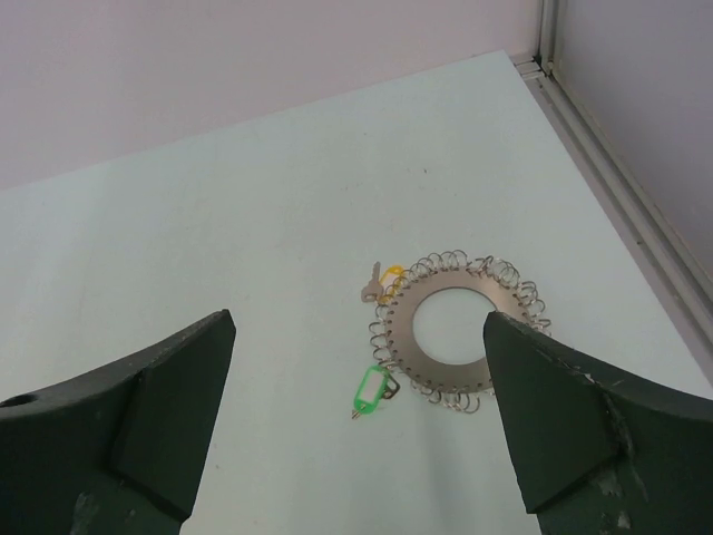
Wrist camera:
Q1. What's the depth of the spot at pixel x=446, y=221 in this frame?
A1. 0.49 m

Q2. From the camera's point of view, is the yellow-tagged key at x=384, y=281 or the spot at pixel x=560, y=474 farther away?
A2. the yellow-tagged key at x=384, y=281

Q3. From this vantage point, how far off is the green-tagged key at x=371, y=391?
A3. 0.40 m

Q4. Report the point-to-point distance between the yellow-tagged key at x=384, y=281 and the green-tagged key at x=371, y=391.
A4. 0.12 m

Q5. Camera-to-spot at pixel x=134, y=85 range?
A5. 0.66 m

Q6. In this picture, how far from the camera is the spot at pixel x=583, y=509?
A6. 0.09 m

